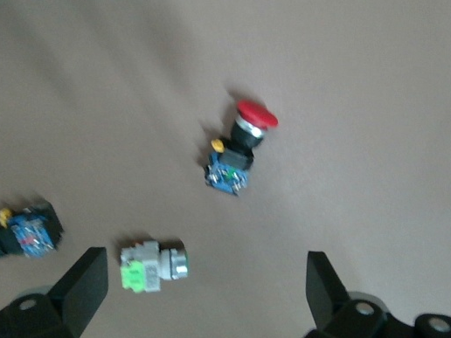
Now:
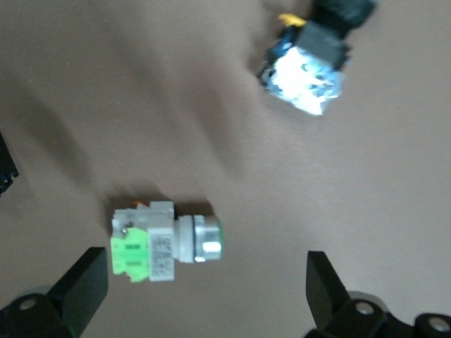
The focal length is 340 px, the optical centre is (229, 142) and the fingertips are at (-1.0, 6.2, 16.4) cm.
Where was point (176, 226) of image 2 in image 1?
[159, 257]
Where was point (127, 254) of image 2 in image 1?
[130, 276]
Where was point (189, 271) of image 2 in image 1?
[169, 284]
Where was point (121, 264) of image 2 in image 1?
[127, 282]
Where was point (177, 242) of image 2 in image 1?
[160, 267]
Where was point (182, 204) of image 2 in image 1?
[163, 242]
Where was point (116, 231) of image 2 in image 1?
[123, 262]
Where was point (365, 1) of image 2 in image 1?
[254, 137]
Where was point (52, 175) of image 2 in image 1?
[84, 231]
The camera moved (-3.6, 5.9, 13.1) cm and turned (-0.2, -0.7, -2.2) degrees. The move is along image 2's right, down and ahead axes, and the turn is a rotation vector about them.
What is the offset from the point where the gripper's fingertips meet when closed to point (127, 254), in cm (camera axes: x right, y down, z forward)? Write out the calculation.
Same point in image 1: (130, 276)
Lens distortion: small, but there's too little parallax to triangulate reliably
Depth ≈ 18.6 cm
Right of the camera = (x − centre x) × depth ÷ focal length = (127 − 229) × 18.6 ÷ 340 = -5.6 cm
Down from the camera = (y − centre y) × depth ÷ focal length = (254 − 142) × 18.6 ÷ 340 = 6.1 cm
From the fingertips = (right, down, depth) − fingertips = (-5.6, 6.1, 18.6) − (-1.0, 6.2, 16.4) = (-4.6, -0.1, 2.2) cm
Between the fingers? no
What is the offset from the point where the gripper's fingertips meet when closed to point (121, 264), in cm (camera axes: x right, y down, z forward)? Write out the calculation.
Same point in image 1: (127, 282)
Lens distortion: small, but there's too little parallax to triangulate reliably
Depth ≈ 18.7 cm
Right of the camera = (x − centre x) × depth ÷ focal length = (121 − 229) × 18.7 ÷ 340 = -5.9 cm
Down from the camera = (y − centre y) × depth ÷ focal length = (264 − 142) × 18.7 ÷ 340 = 6.7 cm
From the fingertips = (right, down, depth) − fingertips = (-5.9, 6.7, 18.7) − (-1.0, 6.2, 16.4) = (-4.9, 0.5, 2.3) cm
Between the fingers? no
